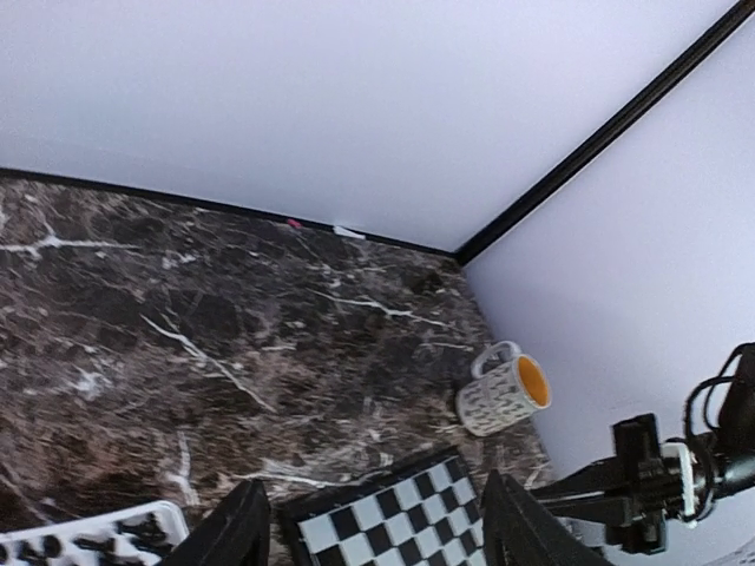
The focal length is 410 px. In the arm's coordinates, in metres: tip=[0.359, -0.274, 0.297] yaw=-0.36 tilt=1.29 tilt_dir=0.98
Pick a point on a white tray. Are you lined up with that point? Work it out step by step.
White tray: at (103, 527)
Going straight down, the gripper lands at: (165, 548)
Error right in the image ≈ -0.053 m
Error up in the image ≈ 0.001 m
Image right, in the arm's axes = (cos(yaw), sin(yaw)) = (cos(-0.36), sin(-0.36)) = (0.936, -0.352)
Image up, in the arm's axes = (-sin(yaw), cos(yaw)) = (0.352, 0.936)
Move = error right × image right + error up × image up = -0.053 × (0.936, -0.352) + 0.001 × (0.352, 0.936) = (-0.049, 0.020) m
Goal = tip + move = (0.359, -0.274) + (-0.049, 0.020) = (0.310, -0.254) m
Length of the move = √((-0.049)² + 0.020²) = 0.053 m
Lined up (within 0.02 m)? 0.053 ≥ 0.02, so no
